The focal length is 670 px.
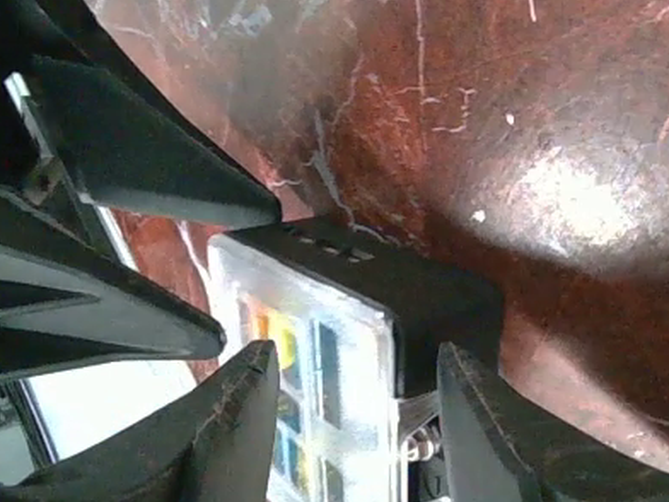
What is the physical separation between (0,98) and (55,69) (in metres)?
0.020

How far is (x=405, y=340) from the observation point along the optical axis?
0.140 m

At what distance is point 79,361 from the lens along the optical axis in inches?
7.30

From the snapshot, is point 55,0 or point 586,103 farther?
point 55,0

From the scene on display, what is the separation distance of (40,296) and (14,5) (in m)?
0.081

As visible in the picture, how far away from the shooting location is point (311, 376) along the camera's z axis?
16.8 centimetres

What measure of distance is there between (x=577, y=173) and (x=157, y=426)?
0.312 feet

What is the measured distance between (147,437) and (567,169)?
98mm

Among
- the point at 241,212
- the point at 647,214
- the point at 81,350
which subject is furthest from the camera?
the point at 241,212

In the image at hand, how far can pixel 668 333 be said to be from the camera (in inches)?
4.96

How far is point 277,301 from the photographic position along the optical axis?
0.176m

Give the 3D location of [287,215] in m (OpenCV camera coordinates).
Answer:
(-0.016, -0.012, 0.237)

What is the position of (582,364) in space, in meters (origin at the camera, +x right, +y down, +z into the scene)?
(0.055, 0.025, 0.144)

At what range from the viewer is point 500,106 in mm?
150

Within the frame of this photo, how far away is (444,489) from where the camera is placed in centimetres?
15.7

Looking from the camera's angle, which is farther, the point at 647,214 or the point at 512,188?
the point at 512,188

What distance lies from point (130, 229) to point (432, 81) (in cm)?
25.9

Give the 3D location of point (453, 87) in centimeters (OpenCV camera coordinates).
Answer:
(2.9, -3.9, 16.1)

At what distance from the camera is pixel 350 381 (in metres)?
0.153

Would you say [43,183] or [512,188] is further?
[43,183]

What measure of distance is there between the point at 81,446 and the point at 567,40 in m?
0.599

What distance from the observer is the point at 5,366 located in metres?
0.186

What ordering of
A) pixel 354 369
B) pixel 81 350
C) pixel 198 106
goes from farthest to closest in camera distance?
pixel 198 106
pixel 81 350
pixel 354 369
